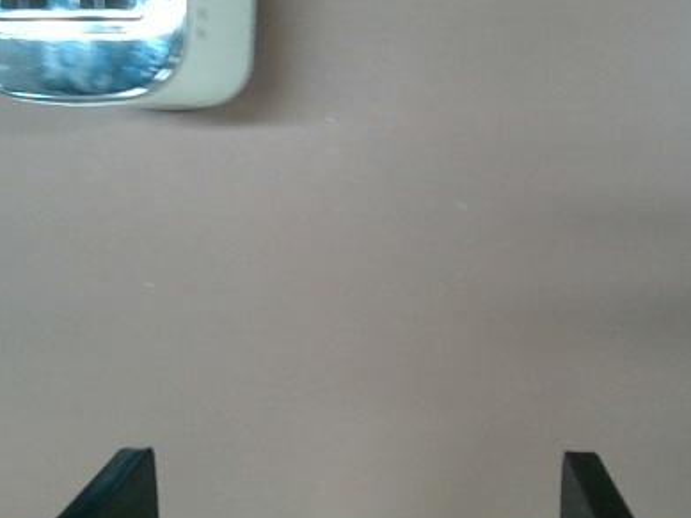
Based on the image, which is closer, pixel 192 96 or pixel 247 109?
pixel 192 96

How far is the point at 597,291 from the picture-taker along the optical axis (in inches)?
23.41

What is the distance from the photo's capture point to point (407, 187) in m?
0.602

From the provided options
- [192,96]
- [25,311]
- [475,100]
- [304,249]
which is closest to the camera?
[192,96]

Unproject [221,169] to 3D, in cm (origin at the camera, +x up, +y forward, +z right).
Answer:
(8.1, 62.3, -11.0)

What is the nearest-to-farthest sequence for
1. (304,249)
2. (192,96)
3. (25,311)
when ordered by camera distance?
1. (192,96)
2. (304,249)
3. (25,311)

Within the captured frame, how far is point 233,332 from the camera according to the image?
0.648m

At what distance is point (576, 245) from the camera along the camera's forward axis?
59.0 cm

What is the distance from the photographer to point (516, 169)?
1.924 feet

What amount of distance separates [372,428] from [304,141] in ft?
0.889

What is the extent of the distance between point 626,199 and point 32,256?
0.542 meters

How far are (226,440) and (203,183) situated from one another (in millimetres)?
244

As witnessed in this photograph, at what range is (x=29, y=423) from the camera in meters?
0.693

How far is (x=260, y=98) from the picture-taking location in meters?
0.607

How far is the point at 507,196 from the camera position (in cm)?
59.2

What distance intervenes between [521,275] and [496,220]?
0.054 m

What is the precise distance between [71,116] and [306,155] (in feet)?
0.709

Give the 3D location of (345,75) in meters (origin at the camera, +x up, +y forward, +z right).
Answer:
(0.160, 0.593, 0.000)

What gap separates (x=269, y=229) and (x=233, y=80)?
5.50 inches

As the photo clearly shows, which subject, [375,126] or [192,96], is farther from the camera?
[375,126]

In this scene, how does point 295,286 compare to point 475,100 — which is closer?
point 475,100

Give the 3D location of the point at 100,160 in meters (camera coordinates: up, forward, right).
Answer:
(0.090, 0.638, -0.221)

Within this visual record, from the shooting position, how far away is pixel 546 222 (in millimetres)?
591
